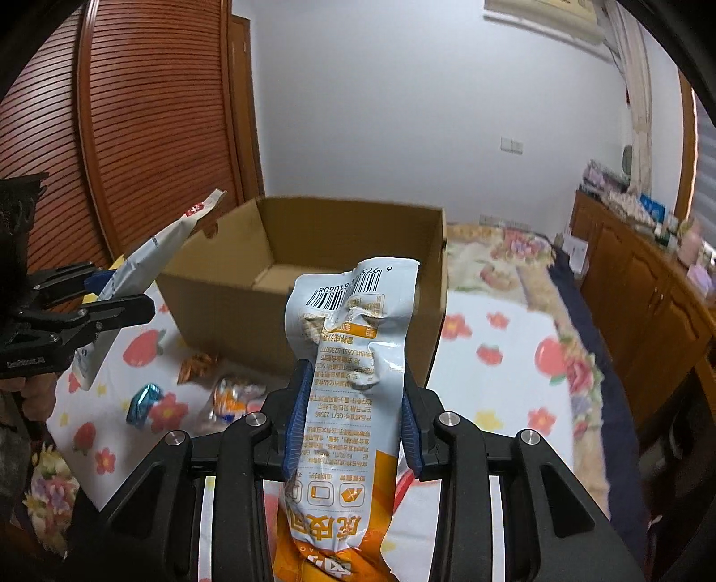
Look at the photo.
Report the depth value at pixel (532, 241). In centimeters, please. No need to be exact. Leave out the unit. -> 108
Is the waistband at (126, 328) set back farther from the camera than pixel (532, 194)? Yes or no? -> not in the image
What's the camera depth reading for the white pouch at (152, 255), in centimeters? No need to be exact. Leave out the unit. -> 12
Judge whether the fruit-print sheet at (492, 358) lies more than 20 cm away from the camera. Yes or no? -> yes
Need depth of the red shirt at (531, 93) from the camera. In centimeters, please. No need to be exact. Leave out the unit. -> not in this picture
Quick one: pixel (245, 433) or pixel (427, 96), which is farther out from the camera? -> pixel (427, 96)
